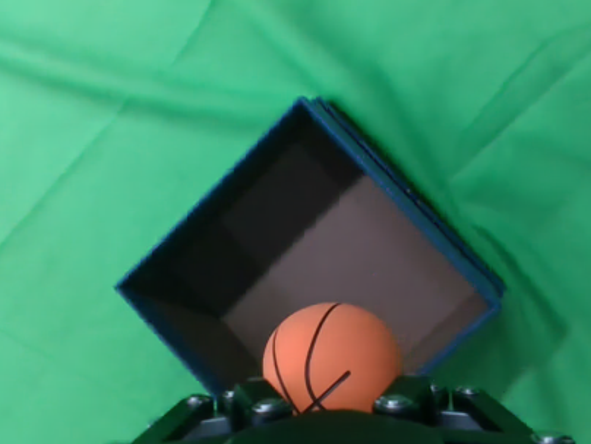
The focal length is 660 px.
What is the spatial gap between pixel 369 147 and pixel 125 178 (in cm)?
16.6

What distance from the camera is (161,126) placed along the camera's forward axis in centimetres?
44.0

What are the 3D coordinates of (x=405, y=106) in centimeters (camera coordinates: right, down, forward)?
(6.8, -7.1, 39.9)

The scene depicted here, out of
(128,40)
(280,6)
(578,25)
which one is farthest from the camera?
(128,40)

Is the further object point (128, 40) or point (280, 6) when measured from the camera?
point (128, 40)

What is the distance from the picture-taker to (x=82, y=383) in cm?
47.5

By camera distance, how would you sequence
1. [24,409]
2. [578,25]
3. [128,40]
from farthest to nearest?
[24,409]
[128,40]
[578,25]

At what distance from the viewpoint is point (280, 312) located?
1.409 ft

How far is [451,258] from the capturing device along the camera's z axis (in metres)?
0.342

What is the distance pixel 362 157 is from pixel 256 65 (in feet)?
0.373

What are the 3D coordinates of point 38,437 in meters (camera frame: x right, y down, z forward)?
(-0.180, 0.151, 0.487)

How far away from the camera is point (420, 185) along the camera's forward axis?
1.313 ft

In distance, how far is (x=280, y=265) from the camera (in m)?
0.426

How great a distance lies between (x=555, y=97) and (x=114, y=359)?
0.334 m

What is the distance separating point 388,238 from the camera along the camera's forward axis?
1.338 ft

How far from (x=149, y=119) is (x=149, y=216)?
6.4 centimetres

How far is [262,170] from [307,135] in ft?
0.120

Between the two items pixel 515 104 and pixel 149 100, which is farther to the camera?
pixel 149 100

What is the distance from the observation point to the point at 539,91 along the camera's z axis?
38.0 centimetres

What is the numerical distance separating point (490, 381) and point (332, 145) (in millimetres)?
175

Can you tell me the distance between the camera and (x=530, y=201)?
0.387 metres

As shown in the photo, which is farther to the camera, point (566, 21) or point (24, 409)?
point (24, 409)

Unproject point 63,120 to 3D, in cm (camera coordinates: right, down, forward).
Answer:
(-15.5, -6.8, 45.6)
